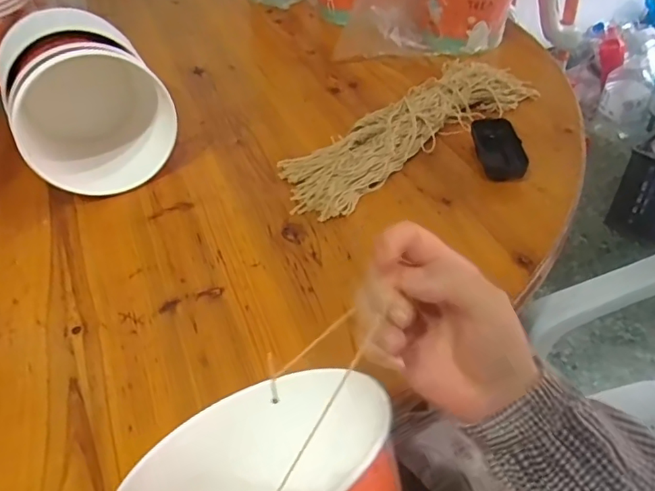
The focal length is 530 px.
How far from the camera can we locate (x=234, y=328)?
49.3 centimetres

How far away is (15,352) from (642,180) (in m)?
1.503

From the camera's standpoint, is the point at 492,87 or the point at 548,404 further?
the point at 492,87

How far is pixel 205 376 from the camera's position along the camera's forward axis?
0.460 m

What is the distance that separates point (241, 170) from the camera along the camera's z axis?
2.214 feet

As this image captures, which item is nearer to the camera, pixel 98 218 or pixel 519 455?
pixel 519 455

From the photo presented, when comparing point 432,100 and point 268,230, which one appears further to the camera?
point 432,100

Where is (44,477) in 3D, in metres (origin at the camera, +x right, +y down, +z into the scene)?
(-0.212, 0.175, 0.409)

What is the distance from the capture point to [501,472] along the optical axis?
306 mm

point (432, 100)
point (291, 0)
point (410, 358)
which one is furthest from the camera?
point (291, 0)

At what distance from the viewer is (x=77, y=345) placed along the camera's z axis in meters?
0.494

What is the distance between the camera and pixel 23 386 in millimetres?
467

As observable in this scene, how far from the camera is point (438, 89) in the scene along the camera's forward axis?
0.709 meters

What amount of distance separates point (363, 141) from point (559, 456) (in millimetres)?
454

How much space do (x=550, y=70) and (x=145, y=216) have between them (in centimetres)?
61.9

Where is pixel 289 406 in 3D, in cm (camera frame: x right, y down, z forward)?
(-2.7, 11.8, 38.8)

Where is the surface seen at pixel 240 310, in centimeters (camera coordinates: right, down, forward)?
(-8.2, 6.2, 50.7)

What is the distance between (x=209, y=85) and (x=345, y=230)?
404mm

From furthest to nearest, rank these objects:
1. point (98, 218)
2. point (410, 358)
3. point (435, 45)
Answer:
point (435, 45)
point (98, 218)
point (410, 358)

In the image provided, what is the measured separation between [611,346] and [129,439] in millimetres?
1275

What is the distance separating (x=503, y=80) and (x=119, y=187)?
52.7cm

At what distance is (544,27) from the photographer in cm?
154.3

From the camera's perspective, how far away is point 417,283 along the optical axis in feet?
0.898
